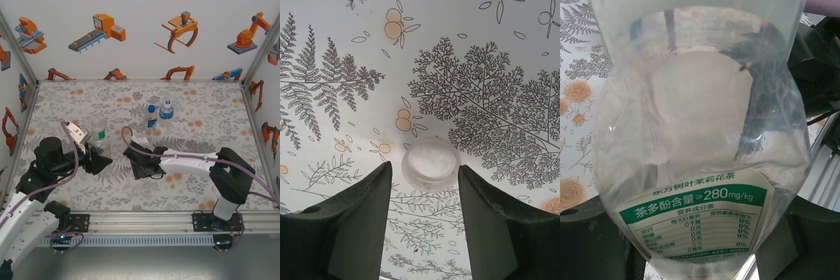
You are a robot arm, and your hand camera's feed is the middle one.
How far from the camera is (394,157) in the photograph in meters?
0.173

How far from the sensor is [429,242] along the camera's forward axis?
0.206 m

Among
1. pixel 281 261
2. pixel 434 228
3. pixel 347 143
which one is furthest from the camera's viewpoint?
pixel 434 228

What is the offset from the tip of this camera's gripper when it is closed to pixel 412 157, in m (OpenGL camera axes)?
(-0.009, 0.006, -0.021)

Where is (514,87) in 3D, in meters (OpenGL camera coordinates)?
(0.060, 0.033, -0.143)

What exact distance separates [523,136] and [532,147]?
0.036 feet

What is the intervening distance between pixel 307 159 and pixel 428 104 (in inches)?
4.19

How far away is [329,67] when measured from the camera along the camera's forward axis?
5.90 inches

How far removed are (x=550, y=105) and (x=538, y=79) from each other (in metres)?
0.020

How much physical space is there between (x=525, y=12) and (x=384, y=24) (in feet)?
0.266

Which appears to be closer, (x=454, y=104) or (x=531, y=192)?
(x=454, y=104)

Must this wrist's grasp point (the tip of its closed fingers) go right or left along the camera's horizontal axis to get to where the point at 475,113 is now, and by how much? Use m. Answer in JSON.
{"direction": "right", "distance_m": 0.034}

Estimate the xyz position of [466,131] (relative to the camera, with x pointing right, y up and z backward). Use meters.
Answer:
(0.032, 0.006, -0.158)

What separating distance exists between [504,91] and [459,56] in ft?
0.119

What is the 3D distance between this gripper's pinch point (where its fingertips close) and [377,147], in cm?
4.3

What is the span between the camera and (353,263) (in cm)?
7.5

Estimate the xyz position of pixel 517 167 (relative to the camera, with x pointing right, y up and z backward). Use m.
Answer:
(0.072, -0.020, -0.166)

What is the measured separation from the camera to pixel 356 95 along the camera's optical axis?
156 millimetres

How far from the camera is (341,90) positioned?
0.510 feet

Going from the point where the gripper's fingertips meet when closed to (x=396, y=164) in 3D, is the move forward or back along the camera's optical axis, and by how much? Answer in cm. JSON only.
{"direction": "forward", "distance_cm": 2.6}

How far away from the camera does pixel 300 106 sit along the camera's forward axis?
16.4 centimetres

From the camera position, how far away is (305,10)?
0.450 feet

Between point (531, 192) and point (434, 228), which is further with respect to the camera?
point (434, 228)

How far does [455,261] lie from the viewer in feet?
0.697

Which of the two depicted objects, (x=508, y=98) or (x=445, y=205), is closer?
(x=508, y=98)

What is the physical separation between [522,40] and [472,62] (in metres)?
0.031

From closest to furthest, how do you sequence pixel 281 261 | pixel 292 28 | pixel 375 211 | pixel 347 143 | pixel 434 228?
pixel 281 261, pixel 375 211, pixel 292 28, pixel 347 143, pixel 434 228
